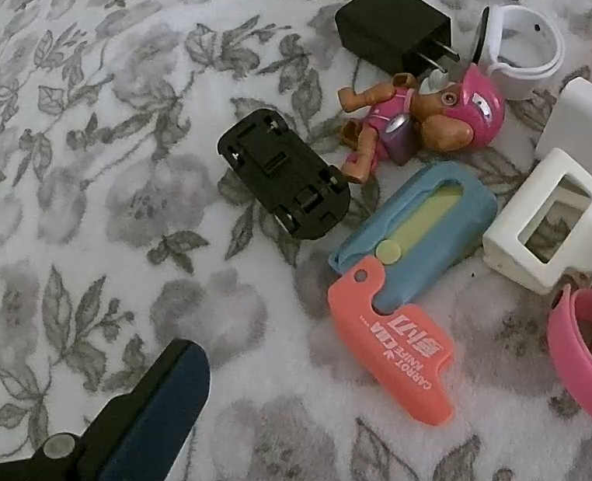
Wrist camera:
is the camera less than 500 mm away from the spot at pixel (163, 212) Yes.
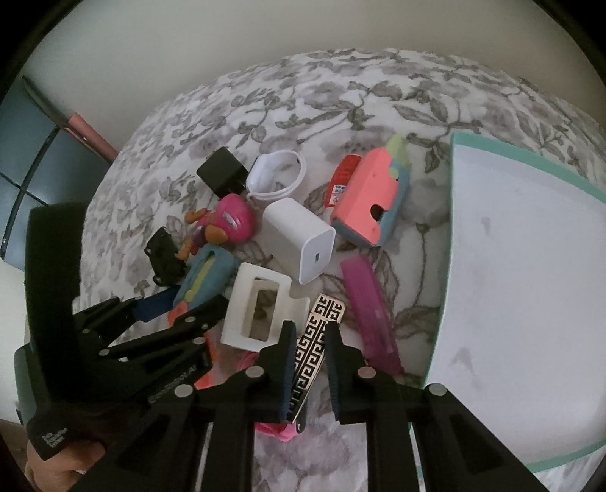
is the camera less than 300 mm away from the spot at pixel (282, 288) Yes.
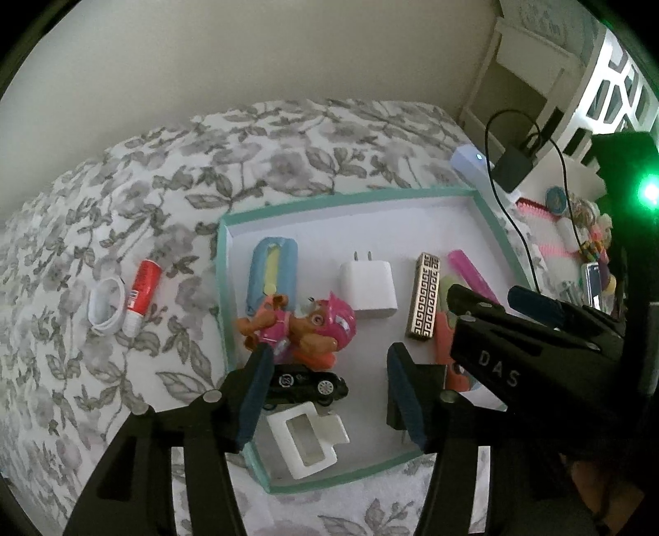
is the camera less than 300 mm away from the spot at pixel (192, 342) Yes.
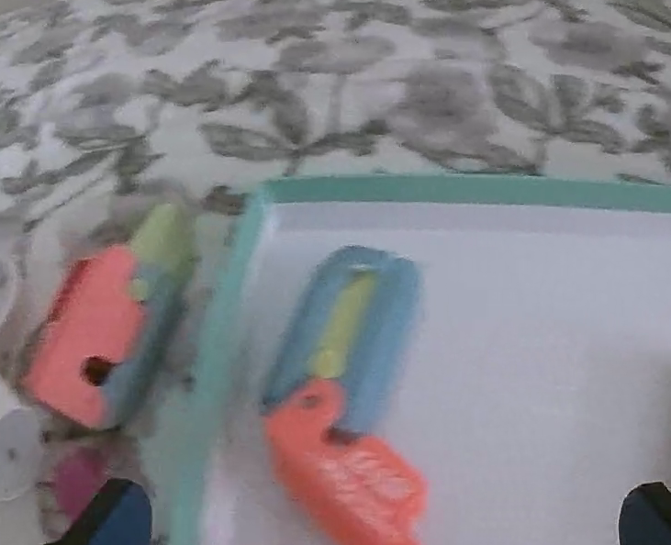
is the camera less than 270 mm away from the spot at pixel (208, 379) Yes.
